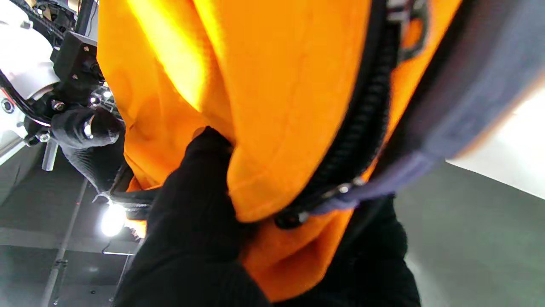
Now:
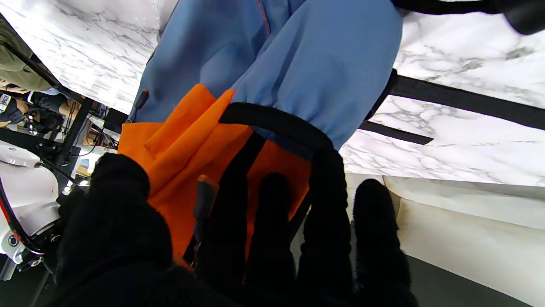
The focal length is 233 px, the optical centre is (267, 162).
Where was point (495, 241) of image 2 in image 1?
out of view
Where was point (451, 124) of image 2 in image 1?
out of view
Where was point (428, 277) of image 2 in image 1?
[491, 194]
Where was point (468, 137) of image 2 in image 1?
out of view
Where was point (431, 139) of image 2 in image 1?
out of view
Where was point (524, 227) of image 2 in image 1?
out of view
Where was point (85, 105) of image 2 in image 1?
out of view
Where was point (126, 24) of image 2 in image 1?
out of view
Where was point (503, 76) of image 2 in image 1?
out of view
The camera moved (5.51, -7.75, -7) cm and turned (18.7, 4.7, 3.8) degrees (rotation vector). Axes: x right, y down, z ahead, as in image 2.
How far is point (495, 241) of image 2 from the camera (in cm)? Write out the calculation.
Match in image 1: out of view, so can't triangulate
Estimated depth ≈ 48.0 cm
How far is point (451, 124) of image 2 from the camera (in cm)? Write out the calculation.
Match in image 1: out of view, so can't triangulate
Estimated depth ≈ 24.8 cm
